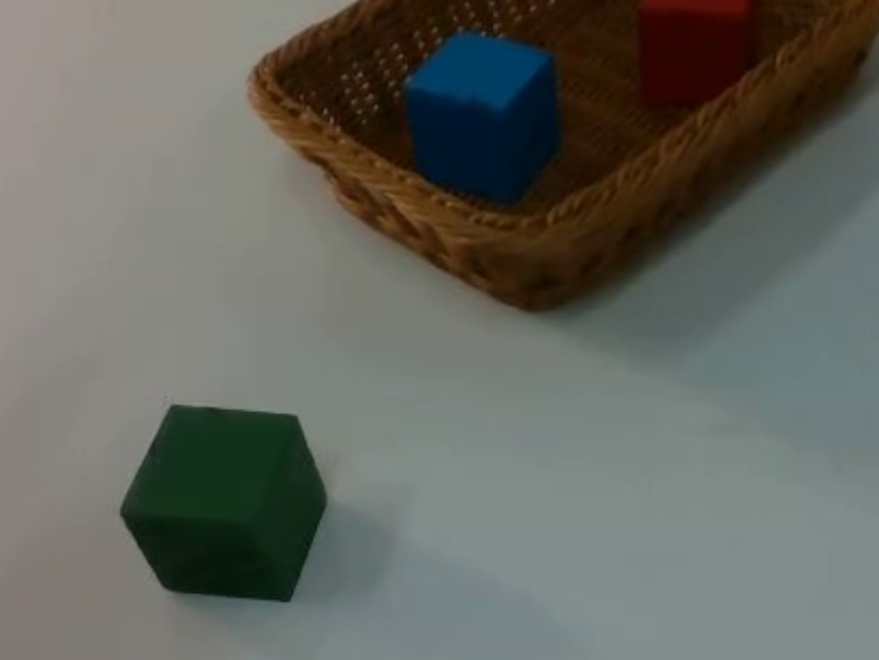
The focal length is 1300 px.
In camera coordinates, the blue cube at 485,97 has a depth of 22 in.
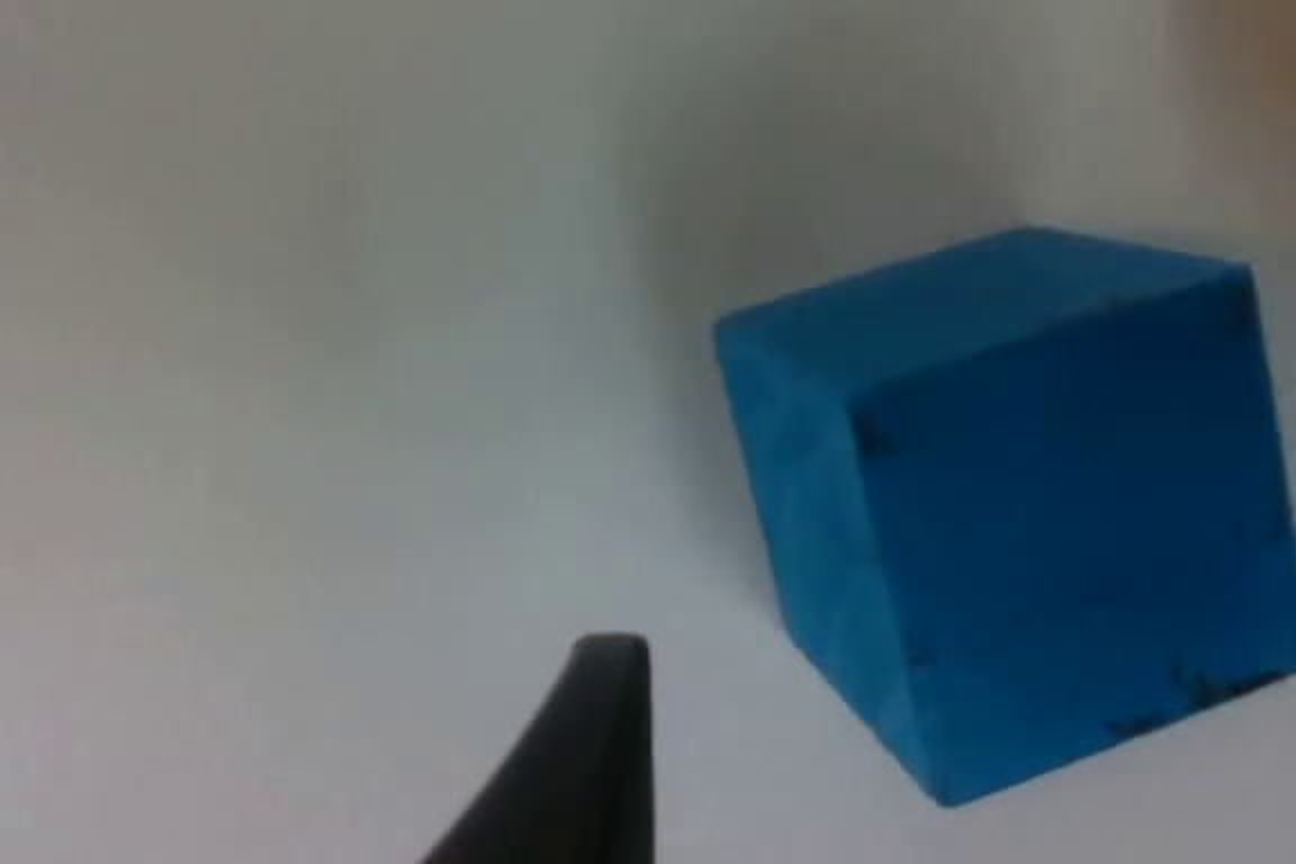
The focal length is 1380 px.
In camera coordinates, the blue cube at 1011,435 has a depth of 6 in.
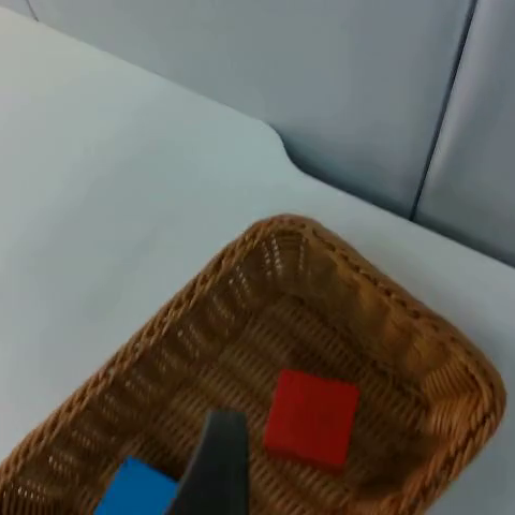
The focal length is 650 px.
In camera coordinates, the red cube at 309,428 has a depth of 15 in.
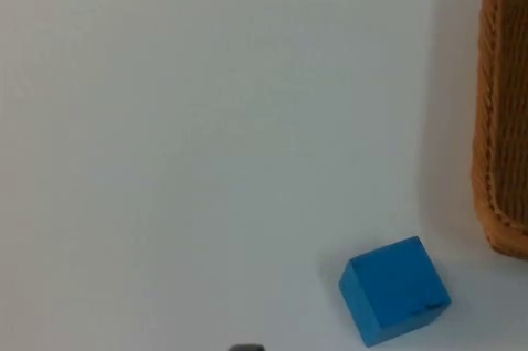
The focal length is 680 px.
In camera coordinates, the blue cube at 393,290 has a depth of 16 in.
